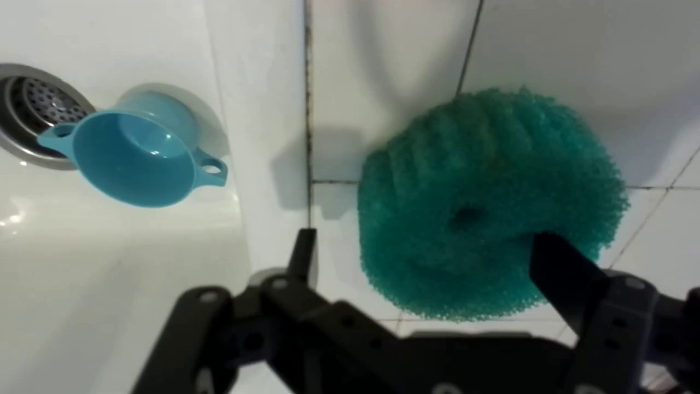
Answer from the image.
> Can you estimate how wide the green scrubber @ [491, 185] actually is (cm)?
9.6cm.
